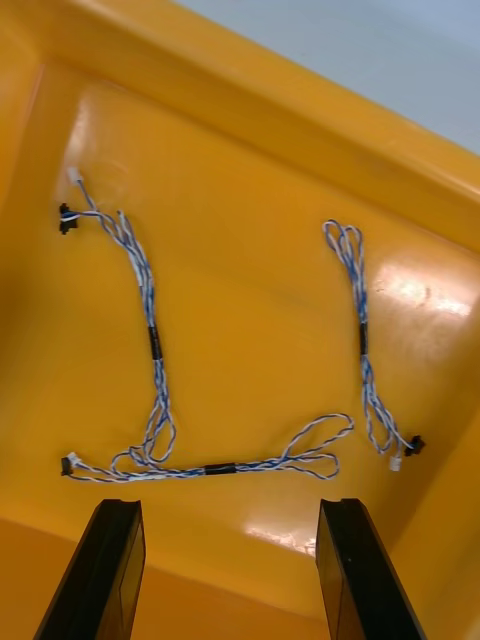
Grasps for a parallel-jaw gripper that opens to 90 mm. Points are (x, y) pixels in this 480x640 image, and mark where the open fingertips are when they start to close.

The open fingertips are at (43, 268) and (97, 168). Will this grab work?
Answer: Yes

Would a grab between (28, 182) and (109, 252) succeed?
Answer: Yes

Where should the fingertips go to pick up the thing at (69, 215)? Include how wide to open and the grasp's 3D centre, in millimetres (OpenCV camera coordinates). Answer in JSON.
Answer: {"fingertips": [[45, 195], [93, 239]], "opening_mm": 33, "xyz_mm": [-86, -54, 208]}

